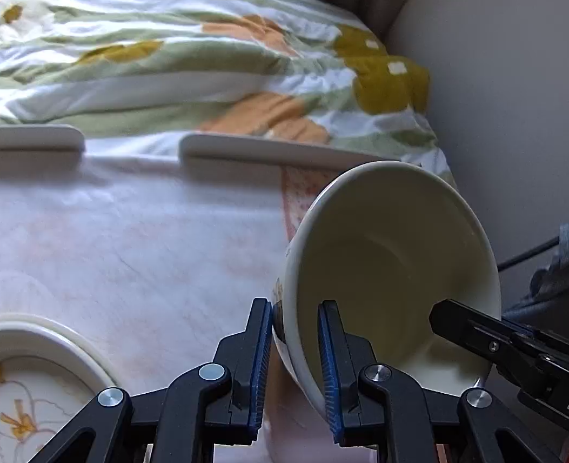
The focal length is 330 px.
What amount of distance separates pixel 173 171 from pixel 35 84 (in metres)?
0.443

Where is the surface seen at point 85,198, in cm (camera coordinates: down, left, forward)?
(-3.1, 19.5, 28.5)

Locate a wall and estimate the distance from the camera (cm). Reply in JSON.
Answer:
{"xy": [539, 57], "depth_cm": 61.6}

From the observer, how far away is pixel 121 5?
686 mm

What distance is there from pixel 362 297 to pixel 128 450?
133 millimetres

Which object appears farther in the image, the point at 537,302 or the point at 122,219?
the point at 537,302

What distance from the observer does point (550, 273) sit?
32.5 centimetres

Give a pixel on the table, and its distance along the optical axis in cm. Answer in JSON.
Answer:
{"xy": [106, 262], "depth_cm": 26.9}

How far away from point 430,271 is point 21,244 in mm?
332

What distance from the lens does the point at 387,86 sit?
0.743 metres

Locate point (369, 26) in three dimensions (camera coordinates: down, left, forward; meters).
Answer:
(-0.859, -0.352, 1.179)

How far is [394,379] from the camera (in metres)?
0.075

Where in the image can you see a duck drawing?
[20, 414]

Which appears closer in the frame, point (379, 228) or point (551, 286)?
point (379, 228)

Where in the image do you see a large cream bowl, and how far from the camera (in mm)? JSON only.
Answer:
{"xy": [393, 262], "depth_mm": 168}

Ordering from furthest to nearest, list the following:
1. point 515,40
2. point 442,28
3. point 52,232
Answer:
point 442,28
point 515,40
point 52,232

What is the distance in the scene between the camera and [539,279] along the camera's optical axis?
35.0cm

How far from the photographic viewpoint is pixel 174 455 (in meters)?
0.052

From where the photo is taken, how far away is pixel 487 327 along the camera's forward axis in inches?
5.11

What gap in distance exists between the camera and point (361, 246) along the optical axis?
0.162 m

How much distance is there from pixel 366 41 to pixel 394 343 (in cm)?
106.2
